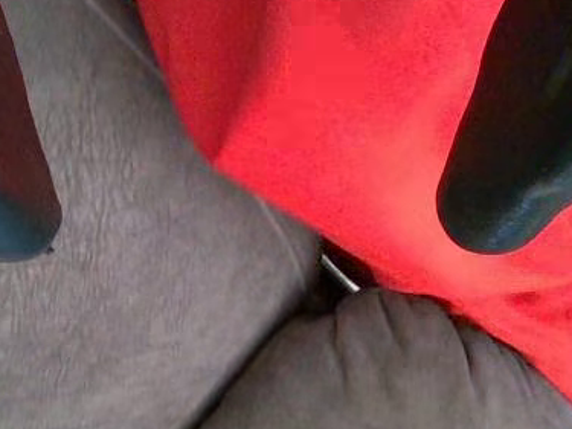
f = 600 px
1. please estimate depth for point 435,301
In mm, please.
Approx. 293 millimeters
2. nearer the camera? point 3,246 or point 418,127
Point 3,246
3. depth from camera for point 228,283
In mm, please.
Approx. 277 millimeters
